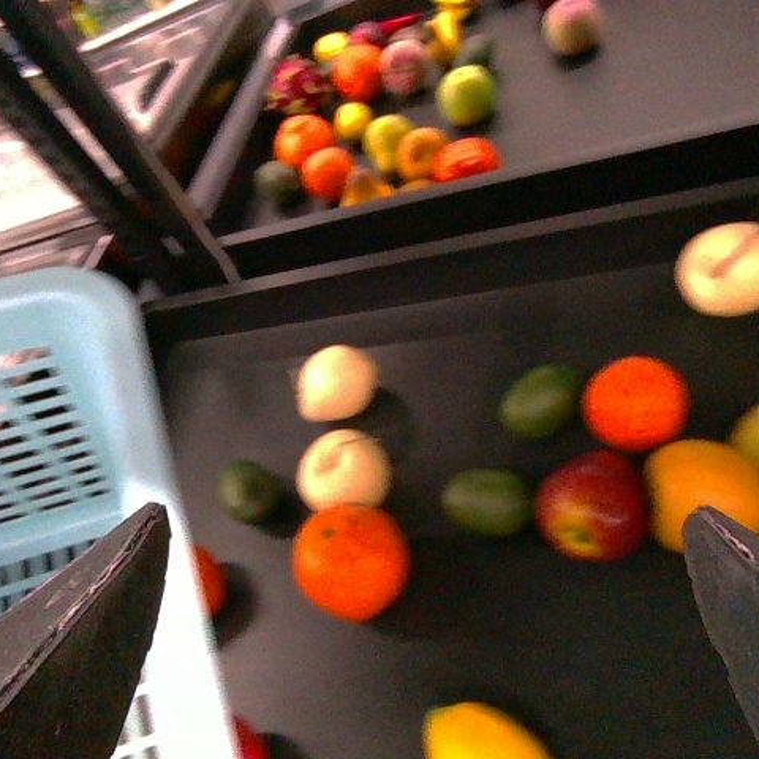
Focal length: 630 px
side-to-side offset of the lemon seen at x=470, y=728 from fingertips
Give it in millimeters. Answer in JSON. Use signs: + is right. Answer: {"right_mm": 58}
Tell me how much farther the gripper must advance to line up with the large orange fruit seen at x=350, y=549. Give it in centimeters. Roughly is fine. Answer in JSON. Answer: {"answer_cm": 29}
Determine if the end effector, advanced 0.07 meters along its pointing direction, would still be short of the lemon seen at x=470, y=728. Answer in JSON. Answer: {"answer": true}
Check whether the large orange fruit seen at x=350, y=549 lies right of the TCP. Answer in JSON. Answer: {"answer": false}
